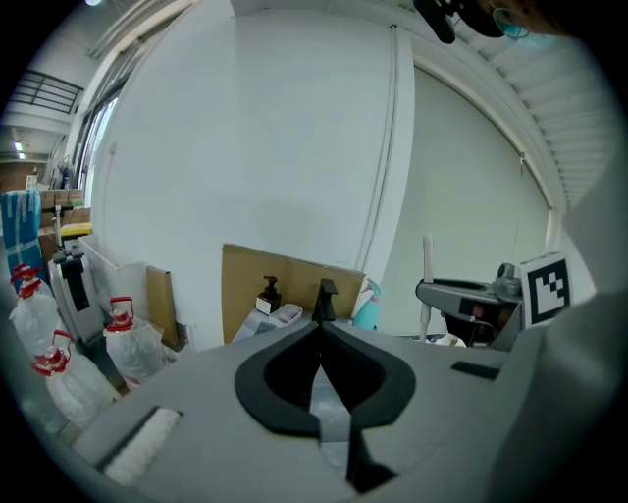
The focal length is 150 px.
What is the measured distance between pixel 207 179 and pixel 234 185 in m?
0.14

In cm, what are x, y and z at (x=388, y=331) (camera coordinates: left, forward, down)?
(-47.6, 85.8, 54.4)

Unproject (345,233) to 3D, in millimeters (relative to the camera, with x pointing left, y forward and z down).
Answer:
(-118, 586, -67)

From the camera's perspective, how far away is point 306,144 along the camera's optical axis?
0.51 meters

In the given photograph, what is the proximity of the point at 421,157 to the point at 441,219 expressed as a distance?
37.6cm

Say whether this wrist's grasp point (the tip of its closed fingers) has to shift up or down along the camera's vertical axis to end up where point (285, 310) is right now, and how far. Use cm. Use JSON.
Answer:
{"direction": "down", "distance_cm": 17.1}

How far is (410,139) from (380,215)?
377mm

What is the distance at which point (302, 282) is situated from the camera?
589 millimetres

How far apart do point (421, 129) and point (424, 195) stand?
404 mm

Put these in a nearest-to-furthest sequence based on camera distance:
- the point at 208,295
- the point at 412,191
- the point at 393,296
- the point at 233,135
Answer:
the point at 233,135 < the point at 208,295 < the point at 412,191 < the point at 393,296

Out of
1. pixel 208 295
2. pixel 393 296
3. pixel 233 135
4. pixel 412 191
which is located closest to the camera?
pixel 233 135

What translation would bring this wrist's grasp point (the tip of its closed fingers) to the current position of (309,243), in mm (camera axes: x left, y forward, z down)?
(35, 477, -80)

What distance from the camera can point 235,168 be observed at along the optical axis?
0.52 m

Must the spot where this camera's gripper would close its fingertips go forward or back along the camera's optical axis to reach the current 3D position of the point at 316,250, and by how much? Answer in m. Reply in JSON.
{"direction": "forward", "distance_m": 0.483}

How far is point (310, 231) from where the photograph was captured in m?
0.58

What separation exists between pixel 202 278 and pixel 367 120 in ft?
3.39

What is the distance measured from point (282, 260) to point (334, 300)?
270mm

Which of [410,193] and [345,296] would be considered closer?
[345,296]

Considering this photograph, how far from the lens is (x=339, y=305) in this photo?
60.6cm

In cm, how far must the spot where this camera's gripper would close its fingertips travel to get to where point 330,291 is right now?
34.5

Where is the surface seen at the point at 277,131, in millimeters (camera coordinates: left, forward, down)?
(158, 492, -478)

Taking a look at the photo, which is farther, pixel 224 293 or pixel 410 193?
pixel 410 193

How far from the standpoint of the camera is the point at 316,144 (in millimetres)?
512

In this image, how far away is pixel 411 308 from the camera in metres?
0.83

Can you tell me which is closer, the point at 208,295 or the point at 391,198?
the point at 391,198

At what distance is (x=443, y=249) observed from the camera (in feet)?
2.48

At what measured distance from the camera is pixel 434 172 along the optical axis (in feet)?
2.17
